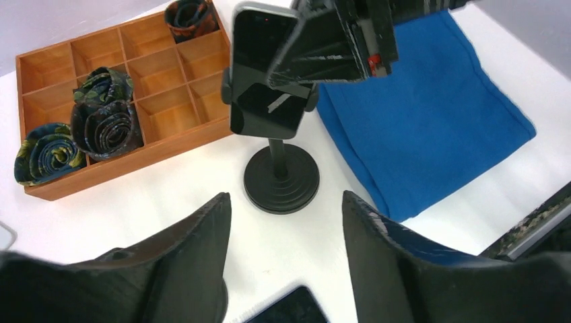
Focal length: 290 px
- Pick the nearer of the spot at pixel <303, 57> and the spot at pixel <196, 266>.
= spot at pixel <196, 266>
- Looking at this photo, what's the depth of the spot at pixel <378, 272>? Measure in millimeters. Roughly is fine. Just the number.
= 86
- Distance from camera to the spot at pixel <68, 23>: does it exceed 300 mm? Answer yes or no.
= Yes.
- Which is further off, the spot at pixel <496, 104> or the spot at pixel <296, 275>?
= spot at pixel <496, 104>
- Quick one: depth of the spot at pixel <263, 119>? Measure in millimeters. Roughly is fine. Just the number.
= 284
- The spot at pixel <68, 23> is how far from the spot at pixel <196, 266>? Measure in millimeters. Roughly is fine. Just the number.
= 654
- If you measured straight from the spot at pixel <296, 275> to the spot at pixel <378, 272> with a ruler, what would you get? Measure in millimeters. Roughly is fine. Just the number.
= 335
